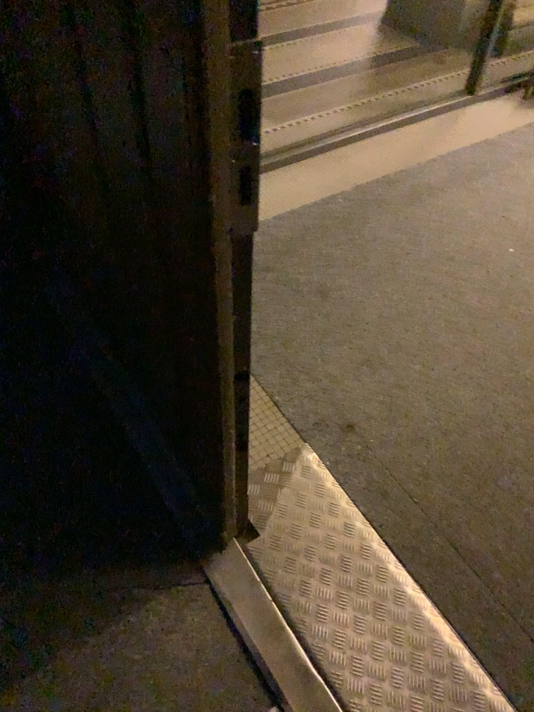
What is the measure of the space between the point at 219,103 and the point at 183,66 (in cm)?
4

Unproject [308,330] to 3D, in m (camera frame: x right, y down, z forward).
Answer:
(0.14, -0.06, 1.89)

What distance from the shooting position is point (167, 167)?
718mm

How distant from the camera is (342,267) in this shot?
2100mm

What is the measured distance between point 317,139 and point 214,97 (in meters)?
2.29

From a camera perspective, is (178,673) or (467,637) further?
(467,637)

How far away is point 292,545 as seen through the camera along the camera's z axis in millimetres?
1392

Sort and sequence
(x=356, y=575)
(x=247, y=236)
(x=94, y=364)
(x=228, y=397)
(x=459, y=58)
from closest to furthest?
(x=247, y=236) < (x=228, y=397) < (x=356, y=575) < (x=94, y=364) < (x=459, y=58)

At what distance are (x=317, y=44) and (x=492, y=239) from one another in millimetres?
1791

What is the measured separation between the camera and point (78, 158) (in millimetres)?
1075

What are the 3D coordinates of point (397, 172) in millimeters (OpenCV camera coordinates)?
(564, -754, 2520)

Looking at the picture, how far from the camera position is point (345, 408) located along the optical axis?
1.70 meters

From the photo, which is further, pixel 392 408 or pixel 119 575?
pixel 392 408

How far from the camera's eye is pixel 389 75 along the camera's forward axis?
3172mm

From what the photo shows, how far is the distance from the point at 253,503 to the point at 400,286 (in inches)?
38.4

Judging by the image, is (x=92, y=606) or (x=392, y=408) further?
(x=392, y=408)

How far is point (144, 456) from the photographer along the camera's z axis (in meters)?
1.50

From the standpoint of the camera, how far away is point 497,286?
81.2 inches

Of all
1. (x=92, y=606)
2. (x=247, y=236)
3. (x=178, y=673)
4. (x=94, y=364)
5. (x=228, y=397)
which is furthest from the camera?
(x=94, y=364)

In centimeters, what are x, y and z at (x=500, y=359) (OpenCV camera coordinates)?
(73, 3, 184)

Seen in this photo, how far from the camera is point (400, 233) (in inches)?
88.2

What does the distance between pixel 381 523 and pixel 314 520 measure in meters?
0.17

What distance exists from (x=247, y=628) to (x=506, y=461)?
830 millimetres
